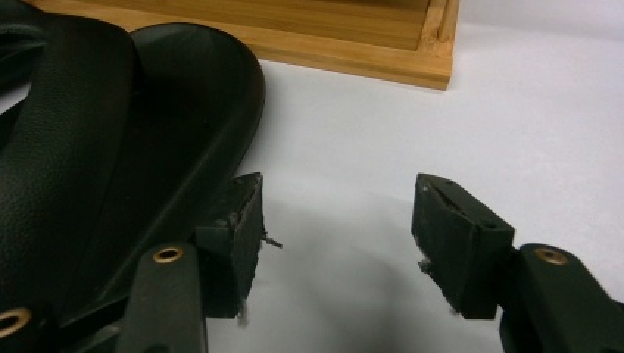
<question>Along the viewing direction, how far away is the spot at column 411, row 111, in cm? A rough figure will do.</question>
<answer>approximately 17cm</answer>
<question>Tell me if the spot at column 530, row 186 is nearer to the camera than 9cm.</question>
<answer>no</answer>
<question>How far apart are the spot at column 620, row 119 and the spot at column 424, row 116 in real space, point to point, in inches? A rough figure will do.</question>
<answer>approximately 4in</answer>
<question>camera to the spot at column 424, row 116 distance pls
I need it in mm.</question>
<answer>approximately 166mm</answer>
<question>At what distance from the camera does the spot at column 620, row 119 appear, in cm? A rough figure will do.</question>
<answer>approximately 16cm</answer>
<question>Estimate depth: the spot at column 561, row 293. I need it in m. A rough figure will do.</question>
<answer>approximately 0.05m</answer>
